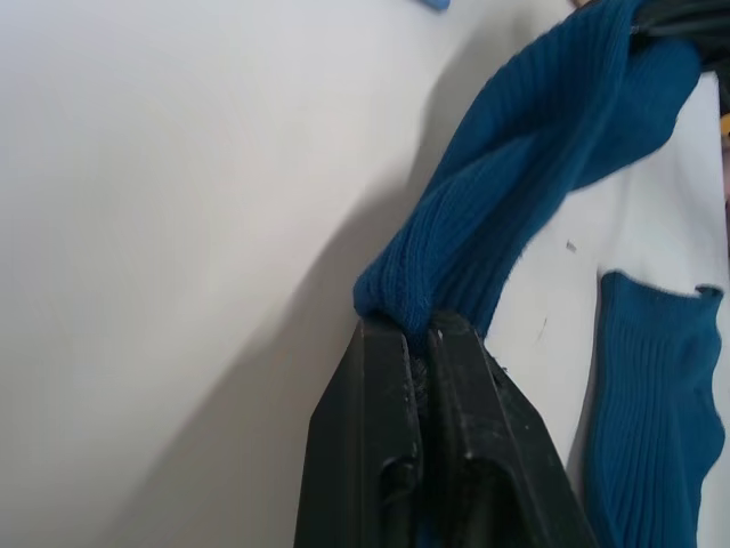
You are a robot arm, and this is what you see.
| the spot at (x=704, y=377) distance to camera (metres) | 0.203 |
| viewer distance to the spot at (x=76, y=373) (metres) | 0.071 |
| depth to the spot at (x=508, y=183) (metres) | 0.114 |
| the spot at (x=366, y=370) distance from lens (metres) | 0.067 |
